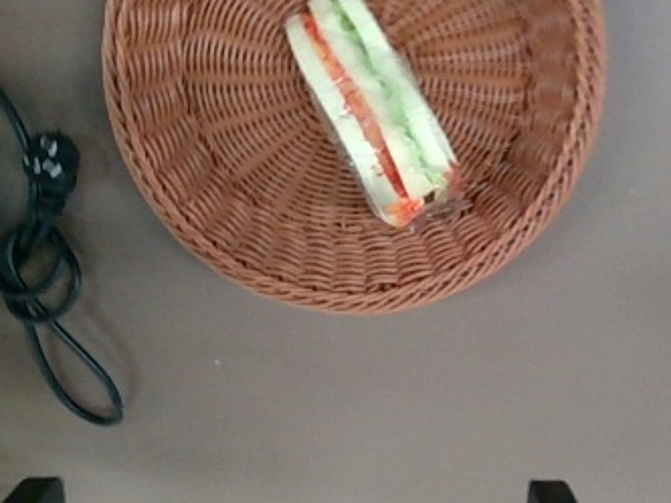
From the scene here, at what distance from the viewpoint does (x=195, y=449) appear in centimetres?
61.5

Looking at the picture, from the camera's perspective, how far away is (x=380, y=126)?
0.415m

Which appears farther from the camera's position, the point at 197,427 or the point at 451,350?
the point at 197,427

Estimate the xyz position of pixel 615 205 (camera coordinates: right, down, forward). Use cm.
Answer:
(18.7, -3.1, 51.8)

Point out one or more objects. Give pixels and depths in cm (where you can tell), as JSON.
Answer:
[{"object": "sandwich", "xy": [374, 104], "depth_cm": 42.1}, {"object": "black cable", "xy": [43, 253]}, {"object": "basket", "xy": [225, 49], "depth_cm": 49.5}]

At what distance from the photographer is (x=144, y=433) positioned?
24.17 inches

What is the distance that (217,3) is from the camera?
0.485m

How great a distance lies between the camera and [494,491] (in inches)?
23.74

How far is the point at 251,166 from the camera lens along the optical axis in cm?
52.0

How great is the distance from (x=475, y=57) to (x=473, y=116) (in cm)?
3.7

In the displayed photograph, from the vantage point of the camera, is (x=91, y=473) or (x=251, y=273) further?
(x=91, y=473)

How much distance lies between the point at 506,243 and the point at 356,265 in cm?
10.0

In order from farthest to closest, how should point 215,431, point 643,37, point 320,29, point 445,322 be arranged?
point 215,431 → point 445,322 → point 643,37 → point 320,29

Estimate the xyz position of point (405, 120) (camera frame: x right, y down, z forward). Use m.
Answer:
(0.037, -0.069, 0.412)

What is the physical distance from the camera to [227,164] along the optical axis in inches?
20.57

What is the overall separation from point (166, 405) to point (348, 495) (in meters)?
0.158

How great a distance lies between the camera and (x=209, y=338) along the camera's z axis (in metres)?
0.580

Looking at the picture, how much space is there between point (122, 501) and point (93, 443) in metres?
0.057
